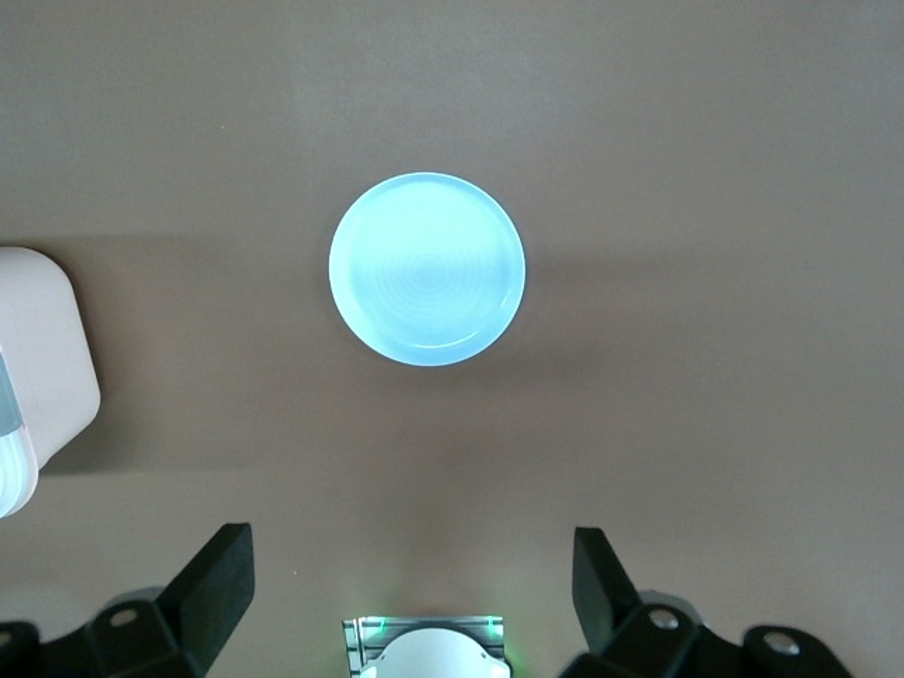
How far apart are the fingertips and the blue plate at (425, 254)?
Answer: About 38.3 centimeters
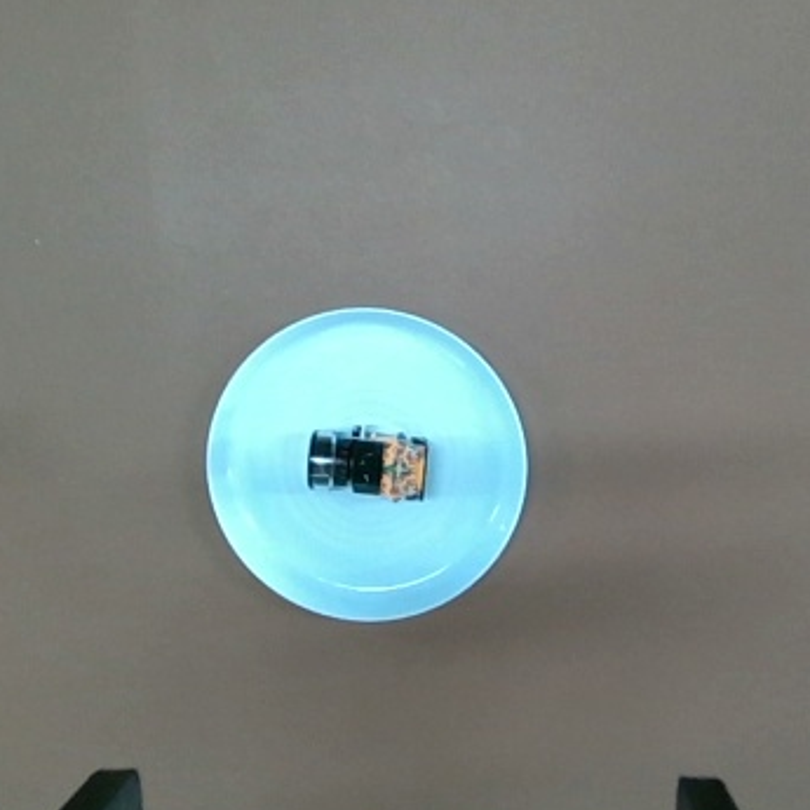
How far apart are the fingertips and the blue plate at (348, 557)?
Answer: About 38.9 centimeters
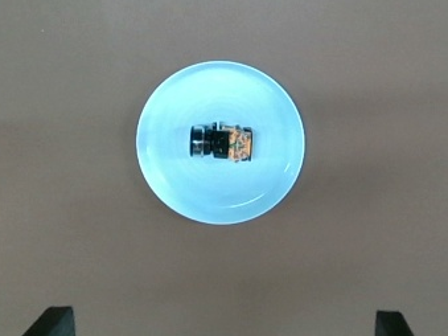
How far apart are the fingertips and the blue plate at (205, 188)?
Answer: About 42.5 centimeters
